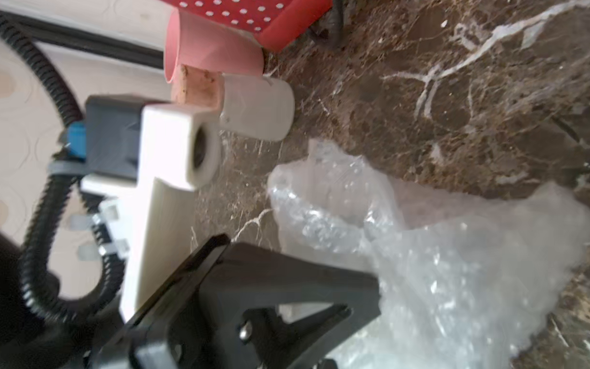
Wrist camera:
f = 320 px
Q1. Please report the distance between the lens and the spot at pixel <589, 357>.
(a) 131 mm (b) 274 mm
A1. (a) 131 mm

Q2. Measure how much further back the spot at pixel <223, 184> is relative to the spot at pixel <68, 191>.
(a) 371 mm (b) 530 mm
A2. (a) 371 mm

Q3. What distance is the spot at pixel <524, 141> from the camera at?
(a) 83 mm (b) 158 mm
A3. (b) 158 mm

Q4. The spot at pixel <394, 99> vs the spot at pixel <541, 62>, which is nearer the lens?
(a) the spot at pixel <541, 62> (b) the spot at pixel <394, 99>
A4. (a) the spot at pixel <541, 62>

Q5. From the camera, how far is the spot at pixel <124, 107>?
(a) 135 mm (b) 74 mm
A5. (a) 135 mm

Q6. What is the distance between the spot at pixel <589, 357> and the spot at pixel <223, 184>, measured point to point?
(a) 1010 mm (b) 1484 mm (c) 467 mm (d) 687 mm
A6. (c) 467 mm

